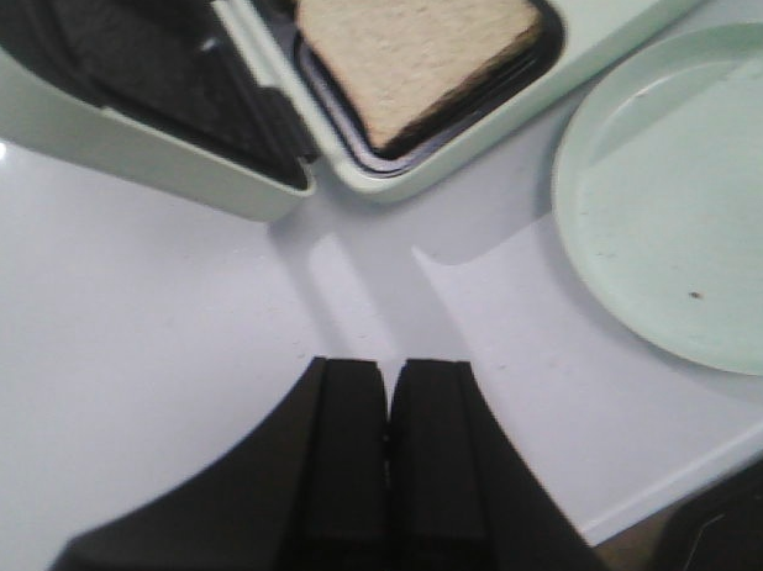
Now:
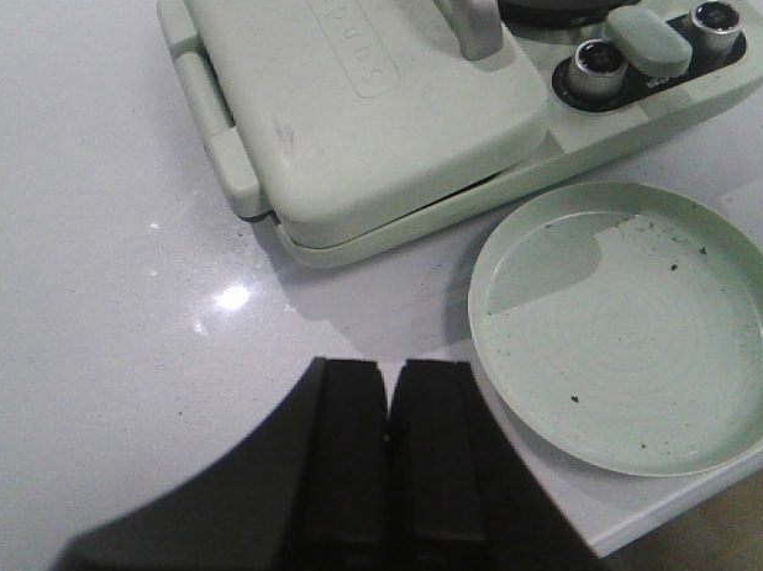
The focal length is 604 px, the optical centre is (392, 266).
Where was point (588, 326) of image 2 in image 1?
[703, 207]
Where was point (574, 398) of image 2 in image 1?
[695, 295]
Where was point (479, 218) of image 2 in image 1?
[557, 106]
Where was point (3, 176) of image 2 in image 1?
hidden
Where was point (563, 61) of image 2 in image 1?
out of view
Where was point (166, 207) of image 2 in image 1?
hidden
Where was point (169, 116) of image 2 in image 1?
hidden
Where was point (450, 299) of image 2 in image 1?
[537, 204]
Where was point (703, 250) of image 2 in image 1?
out of view
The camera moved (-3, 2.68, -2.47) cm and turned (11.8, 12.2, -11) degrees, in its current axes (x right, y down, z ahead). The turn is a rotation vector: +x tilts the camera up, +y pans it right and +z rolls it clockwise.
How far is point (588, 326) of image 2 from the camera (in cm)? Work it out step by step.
In image 1: (703, 207)
Lens distortion: small
With the camera's turn undone = (703, 207) rotated by (-11.8, -12.2, 11) degrees = (550, 376)
Parallax in y = 376 - 326 = 50 px
Pixels from centre = 376 - 266 = 110 px
Depth = (focal length · move down - pixels from centre · move ahead) / parallax = (604 · 2.68 - 110 · (-2.47)) / 50 = (1618.72 - (-271.7)) / 50 = 1890.42 / 50 = 37.8 cm
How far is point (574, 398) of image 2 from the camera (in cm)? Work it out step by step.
In image 1: (695, 295)
Lens distortion: small
With the camera's turn undone = (695, 295) rotated by (-11.8, -12.2, 11) degrees = (534, 459)
Parallax in y = 459 - 398 = 61 px
Pixels from centre = 459 - 266 = 193 px
Depth = (focal length · move down - pixels from centre · move ahead) / parallax = (604 · 2.68 - 193 · (-2.47)) / 61 = (1618.72 - (-476.71)) / 61 = 2095.43 / 61 = 34.4 cm
